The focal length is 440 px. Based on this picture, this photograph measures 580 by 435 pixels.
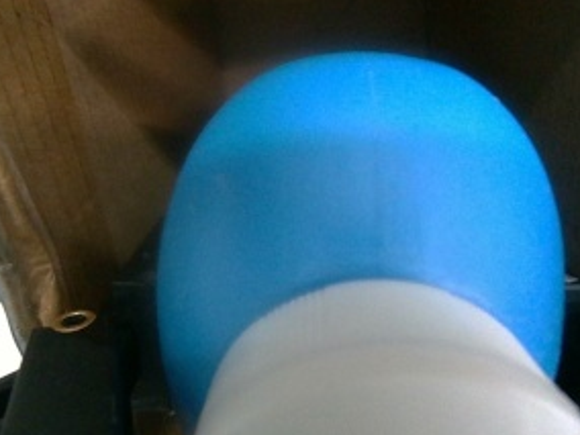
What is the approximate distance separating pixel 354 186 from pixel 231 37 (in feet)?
0.451

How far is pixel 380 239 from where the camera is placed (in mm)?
74

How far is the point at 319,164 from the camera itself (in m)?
0.076

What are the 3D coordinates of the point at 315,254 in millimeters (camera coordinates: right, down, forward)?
(4, 6, 74)

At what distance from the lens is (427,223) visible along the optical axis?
0.247ft

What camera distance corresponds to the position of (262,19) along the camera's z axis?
0.186 meters

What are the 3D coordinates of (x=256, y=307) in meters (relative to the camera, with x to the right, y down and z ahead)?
(-0.006, 0.015, 0.076)

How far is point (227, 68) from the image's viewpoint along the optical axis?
7.51 inches

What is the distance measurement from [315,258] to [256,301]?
13 mm

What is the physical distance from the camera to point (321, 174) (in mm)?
76

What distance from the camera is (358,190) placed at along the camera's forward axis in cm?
7.5

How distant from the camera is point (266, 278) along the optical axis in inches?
2.98

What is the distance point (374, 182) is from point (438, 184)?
1.1cm

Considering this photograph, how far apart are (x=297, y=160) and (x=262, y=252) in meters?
0.017

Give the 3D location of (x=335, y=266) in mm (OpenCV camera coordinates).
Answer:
(8, 8, 73)

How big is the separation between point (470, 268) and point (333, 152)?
0.031m

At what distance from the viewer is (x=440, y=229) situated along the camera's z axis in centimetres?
7.6
